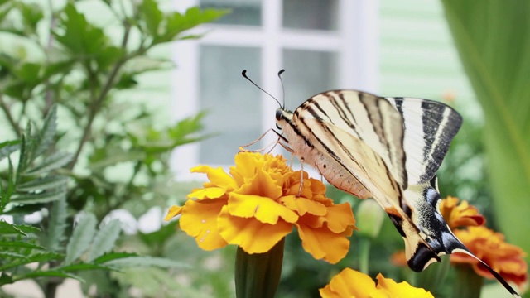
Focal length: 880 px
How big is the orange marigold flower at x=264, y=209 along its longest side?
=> 0.053 m.
